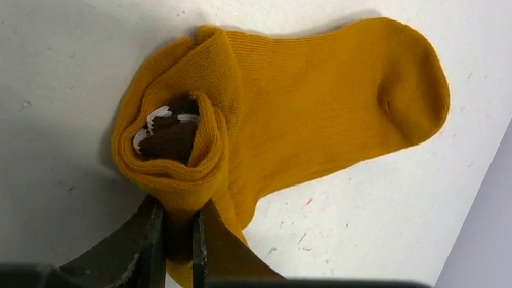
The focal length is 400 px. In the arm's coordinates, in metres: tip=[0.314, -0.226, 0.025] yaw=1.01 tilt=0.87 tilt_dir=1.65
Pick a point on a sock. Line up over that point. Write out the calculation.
Sock: pixel (293, 112)
Going straight down, the gripper lands at: (158, 184)
Offset right in the image ≈ 0.072 m
Offset up in the image ≈ 0.017 m
Image right, in the arm's axes = (cos(yaw), sin(yaw)) = (cos(1.01), sin(1.01)) = (0.532, 0.847)
Image up, in the arm's axes = (-sin(yaw), cos(yaw)) = (-0.847, 0.532)
Move = offset right × image right + offset up × image up = 0.072 × (0.532, 0.847) + 0.017 × (-0.847, 0.532) = (0.024, 0.070) m
Goal = tip + move = (0.314, -0.226) + (0.024, 0.070) = (0.338, -0.156) m
Length of the move = √(0.024² + 0.070²) = 0.074 m
Lined up already (within 0.02 m)? 0.074 ≥ 0.02, so no
